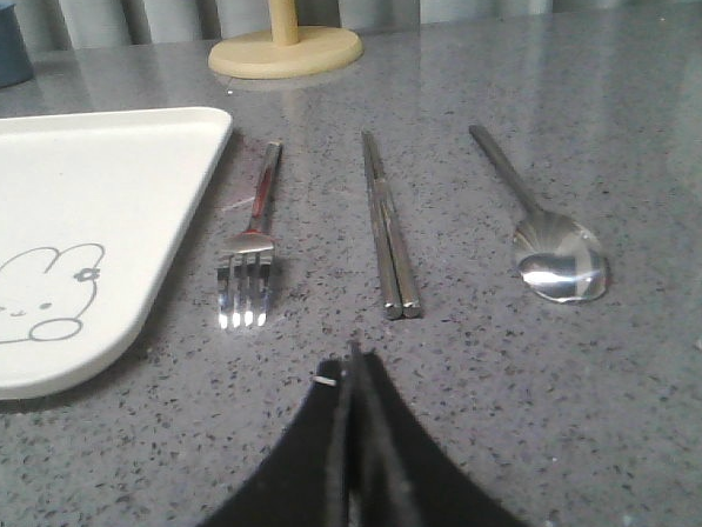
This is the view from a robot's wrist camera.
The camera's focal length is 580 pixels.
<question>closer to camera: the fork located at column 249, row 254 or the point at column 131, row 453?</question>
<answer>the point at column 131, row 453</answer>
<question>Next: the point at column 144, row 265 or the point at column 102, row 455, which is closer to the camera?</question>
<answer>the point at column 102, row 455</answer>
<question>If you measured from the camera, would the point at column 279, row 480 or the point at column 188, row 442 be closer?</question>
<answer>the point at column 279, row 480</answer>
